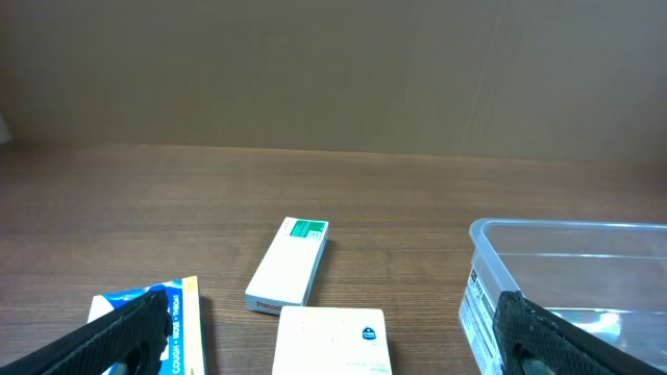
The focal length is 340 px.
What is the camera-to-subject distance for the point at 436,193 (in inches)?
20.13

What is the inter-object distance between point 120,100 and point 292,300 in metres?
0.498

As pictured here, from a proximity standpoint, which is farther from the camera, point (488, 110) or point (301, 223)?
point (488, 110)

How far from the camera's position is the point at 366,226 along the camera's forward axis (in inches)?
16.73

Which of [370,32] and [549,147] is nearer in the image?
[370,32]

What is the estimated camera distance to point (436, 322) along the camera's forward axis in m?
0.303

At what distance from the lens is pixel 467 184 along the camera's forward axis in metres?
0.541

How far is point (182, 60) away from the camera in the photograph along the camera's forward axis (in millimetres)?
539

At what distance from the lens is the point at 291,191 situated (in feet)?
1.605

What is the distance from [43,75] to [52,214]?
0.932 feet

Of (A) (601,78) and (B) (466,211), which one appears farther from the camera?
(A) (601,78)

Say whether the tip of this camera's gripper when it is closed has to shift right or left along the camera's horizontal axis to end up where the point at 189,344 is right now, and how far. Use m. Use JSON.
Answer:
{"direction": "left", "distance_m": 0.103}

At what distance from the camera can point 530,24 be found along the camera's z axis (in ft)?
1.711

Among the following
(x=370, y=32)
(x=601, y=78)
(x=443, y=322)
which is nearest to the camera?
(x=443, y=322)

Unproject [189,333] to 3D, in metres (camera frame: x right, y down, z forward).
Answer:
(-0.107, 0.107, 0.247)

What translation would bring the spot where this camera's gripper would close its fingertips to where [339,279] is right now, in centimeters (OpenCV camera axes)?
(0.6, 5.8, 24.7)

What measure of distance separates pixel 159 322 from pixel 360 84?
52.6cm

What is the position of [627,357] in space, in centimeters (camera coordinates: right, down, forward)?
(5.3, 3.0, 6.0)

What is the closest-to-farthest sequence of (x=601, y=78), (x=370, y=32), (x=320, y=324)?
1. (x=320, y=324)
2. (x=370, y=32)
3. (x=601, y=78)

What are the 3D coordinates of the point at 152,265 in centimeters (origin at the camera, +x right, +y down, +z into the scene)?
(-18.7, 7.9, 34.6)

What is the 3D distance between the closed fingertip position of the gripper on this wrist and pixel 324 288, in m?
0.244

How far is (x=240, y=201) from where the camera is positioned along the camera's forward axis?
0.459m

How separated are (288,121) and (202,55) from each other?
0.556 ft

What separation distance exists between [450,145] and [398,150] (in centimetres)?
9.7

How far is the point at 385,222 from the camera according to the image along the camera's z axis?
0.437 metres

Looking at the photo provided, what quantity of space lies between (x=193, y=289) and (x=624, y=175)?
2.399 ft

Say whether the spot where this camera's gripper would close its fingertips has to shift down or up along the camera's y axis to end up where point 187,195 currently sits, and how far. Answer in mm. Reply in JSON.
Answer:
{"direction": "up", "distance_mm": 24}
